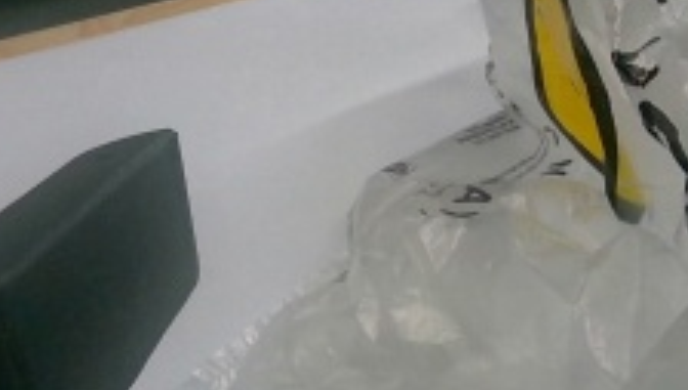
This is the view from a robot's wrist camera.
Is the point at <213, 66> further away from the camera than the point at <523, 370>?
yes
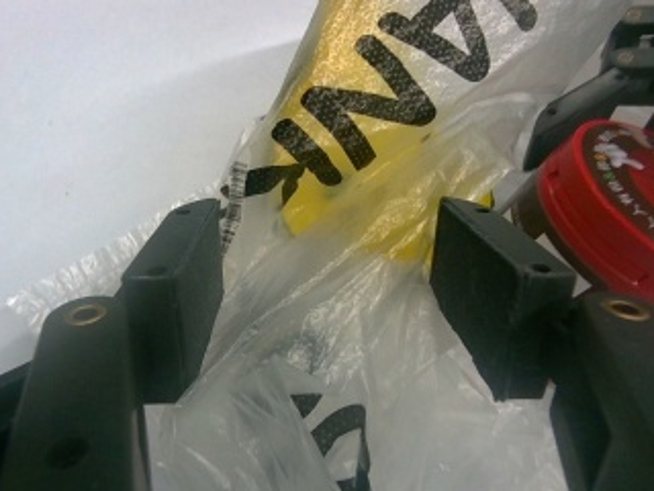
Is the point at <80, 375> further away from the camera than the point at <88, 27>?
no
